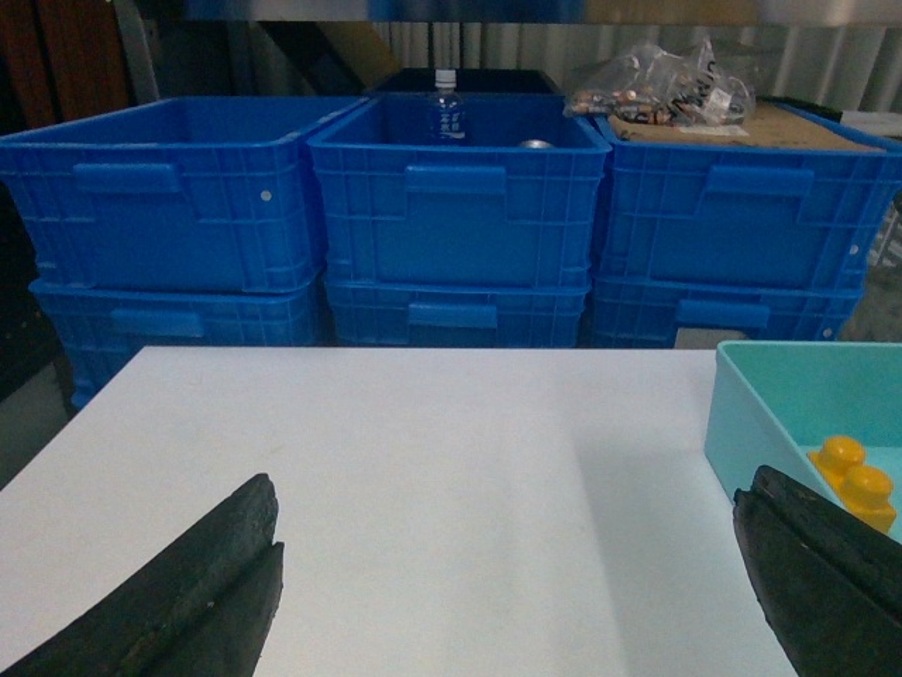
Along where the gripper points, the separation between its tips and the blue box near (747, 409) is 24.3 cm.
The lateral move that lines the hand up with the blue box near (747, 409) is 18.9 cm to the right.
